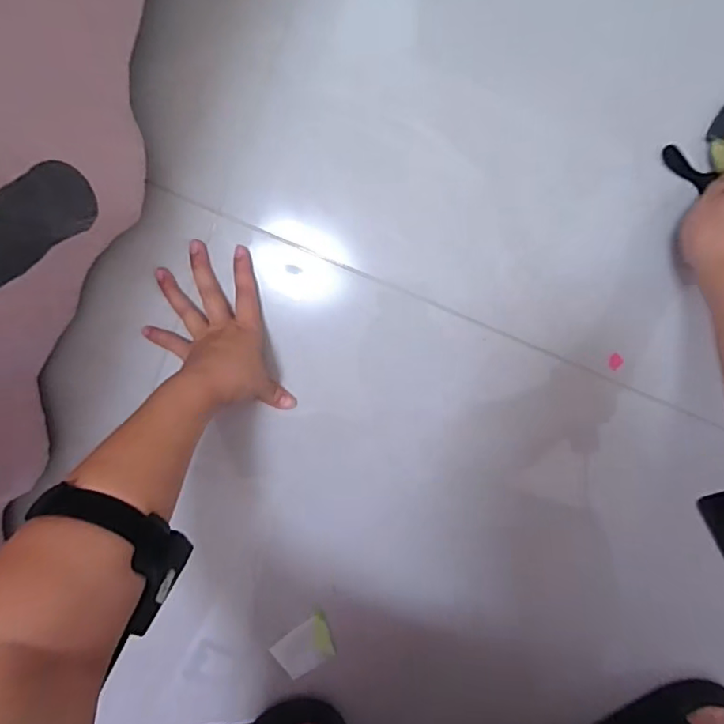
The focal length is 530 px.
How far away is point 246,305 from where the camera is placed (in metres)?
0.484

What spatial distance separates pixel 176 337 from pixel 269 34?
28.2 centimetres

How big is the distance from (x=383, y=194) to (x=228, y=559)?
38.9cm

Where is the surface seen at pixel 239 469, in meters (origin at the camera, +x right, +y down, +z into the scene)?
(-0.120, 0.105, 0.522)

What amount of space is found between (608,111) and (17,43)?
1.501 feet

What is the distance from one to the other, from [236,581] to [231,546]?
3.6 centimetres

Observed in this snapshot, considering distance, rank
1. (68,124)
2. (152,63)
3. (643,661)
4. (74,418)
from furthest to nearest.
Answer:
(643,661) > (74,418) > (152,63) > (68,124)

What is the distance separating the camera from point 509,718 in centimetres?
55.6

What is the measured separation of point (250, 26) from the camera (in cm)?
46.0

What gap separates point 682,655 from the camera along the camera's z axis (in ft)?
1.701

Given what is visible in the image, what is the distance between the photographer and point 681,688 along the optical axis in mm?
508

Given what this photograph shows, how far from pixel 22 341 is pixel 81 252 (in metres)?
0.089

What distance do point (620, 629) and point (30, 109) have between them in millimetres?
708

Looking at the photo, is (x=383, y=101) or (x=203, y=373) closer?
(x=203, y=373)

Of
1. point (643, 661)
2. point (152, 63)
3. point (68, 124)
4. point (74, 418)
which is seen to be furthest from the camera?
point (643, 661)

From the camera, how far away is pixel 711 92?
467 mm

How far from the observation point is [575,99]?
19.38 inches

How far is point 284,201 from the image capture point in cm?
49.8

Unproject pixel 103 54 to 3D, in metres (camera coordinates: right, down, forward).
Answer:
(-0.184, -0.219, 0.379)

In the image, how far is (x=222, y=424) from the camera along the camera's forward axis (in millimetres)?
508

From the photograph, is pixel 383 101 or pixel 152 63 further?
pixel 383 101

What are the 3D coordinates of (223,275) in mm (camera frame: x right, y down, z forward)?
(-130, -81, 498)

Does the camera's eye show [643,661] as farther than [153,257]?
Yes
